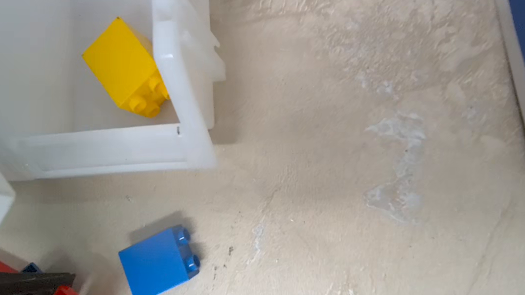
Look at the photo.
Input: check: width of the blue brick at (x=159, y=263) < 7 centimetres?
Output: yes
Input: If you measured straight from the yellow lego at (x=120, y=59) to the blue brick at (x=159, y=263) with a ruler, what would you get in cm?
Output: about 11.2 centimetres
